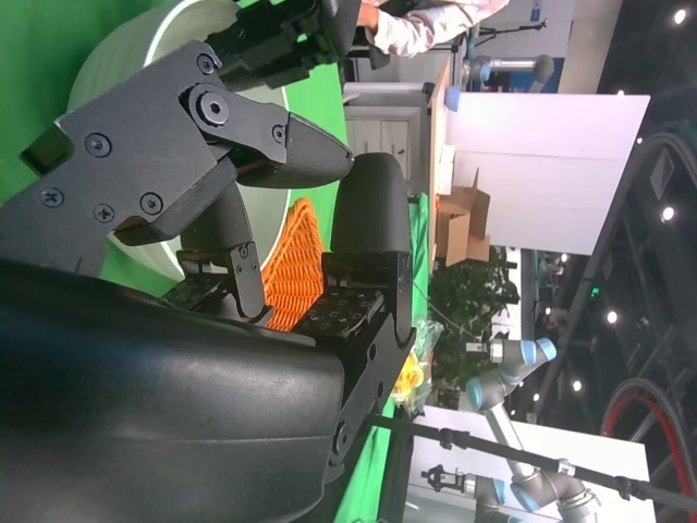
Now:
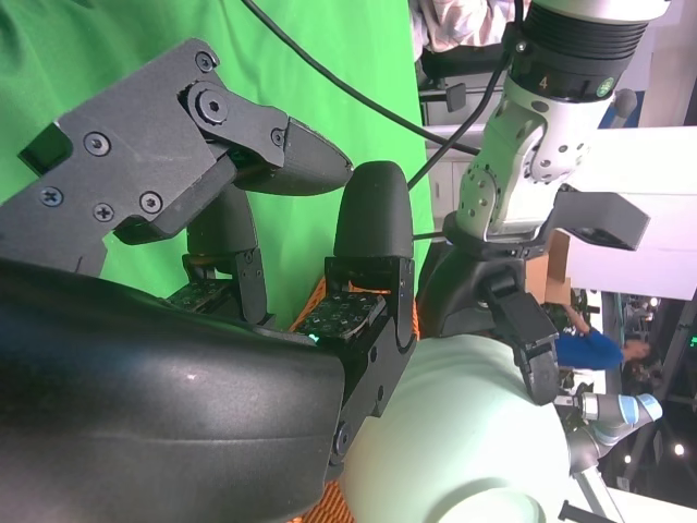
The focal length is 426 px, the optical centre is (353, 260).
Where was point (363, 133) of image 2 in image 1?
hidden
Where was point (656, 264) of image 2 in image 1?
[564, 222]
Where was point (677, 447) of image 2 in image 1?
[576, 384]
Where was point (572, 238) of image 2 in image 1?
[492, 198]
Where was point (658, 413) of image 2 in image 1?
[552, 354]
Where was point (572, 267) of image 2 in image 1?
[492, 226]
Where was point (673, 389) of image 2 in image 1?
[576, 334]
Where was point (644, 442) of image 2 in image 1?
[550, 382]
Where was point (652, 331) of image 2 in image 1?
[562, 284]
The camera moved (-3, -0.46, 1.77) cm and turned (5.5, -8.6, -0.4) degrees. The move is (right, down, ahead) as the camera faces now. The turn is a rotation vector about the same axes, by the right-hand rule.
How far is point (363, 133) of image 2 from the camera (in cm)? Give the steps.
Same point in image 1: hidden, so can't triangulate
Estimated depth ≈ 53.7 cm
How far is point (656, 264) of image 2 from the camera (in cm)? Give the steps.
Same point in image 1: (564, 222)
Lens distortion: small
Without the rotation = (564, 222) rotated by (-5.5, 8.6, 0.4) degrees = (650, 263)
Parallax in x = 650 - 656 = -6 px, too small to triangulate
Estimated depth ≈ 237.7 cm
